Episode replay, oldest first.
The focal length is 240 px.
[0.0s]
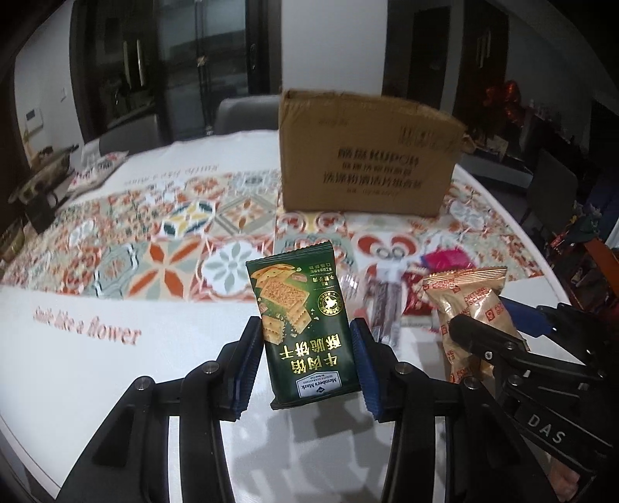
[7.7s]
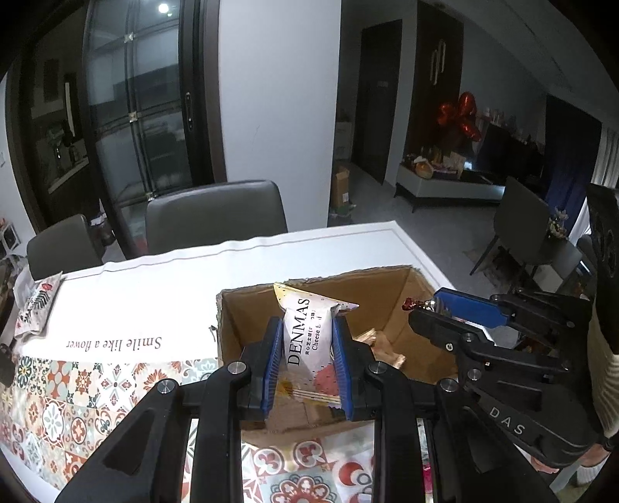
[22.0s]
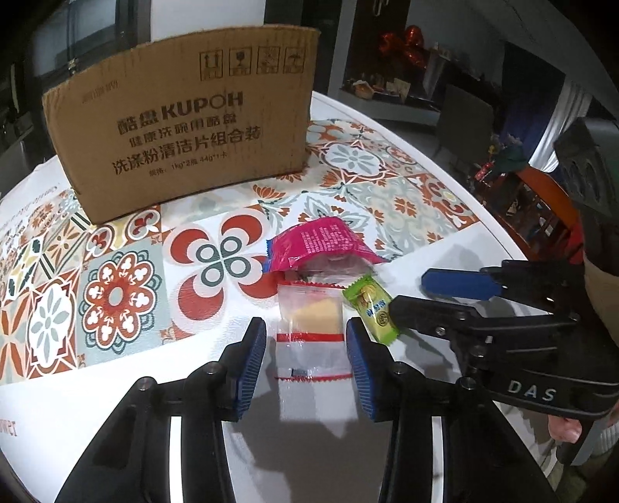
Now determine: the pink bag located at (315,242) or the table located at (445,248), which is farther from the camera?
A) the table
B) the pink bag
A

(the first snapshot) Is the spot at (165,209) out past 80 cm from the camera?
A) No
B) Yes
A

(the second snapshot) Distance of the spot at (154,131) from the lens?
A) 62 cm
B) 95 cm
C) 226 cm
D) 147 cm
B

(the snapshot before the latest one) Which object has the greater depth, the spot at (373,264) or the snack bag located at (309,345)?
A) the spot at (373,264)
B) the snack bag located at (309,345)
A

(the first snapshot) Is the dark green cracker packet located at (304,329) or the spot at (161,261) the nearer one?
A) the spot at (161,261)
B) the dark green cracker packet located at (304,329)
B

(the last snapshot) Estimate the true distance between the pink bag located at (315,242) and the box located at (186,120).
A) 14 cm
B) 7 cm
A

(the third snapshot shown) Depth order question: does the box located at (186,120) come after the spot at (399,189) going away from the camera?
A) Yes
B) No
B

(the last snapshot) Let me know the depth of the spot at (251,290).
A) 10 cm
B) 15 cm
B

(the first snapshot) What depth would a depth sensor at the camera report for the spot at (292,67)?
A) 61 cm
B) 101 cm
B

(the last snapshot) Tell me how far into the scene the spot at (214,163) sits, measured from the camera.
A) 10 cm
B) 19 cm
B

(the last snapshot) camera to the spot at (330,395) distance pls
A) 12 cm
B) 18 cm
A

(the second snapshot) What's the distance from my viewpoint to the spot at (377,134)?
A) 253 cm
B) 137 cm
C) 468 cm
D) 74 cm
A

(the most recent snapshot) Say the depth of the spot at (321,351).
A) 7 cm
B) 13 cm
B

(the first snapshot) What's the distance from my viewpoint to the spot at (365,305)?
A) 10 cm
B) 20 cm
B

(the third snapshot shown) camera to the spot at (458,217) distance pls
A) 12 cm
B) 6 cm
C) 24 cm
C

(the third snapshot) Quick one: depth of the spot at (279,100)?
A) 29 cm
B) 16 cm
B

